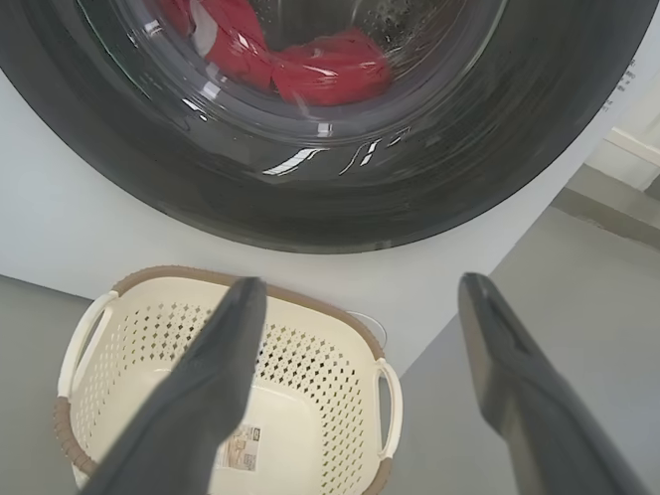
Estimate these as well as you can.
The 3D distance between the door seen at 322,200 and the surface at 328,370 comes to 10 inches.
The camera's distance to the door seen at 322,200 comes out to 16 inches.
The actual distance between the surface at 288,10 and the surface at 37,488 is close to 19 inches.
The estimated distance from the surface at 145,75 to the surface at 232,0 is 5 inches.
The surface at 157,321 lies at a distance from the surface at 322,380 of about 8 inches.
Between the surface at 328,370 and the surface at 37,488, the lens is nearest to the surface at 37,488.
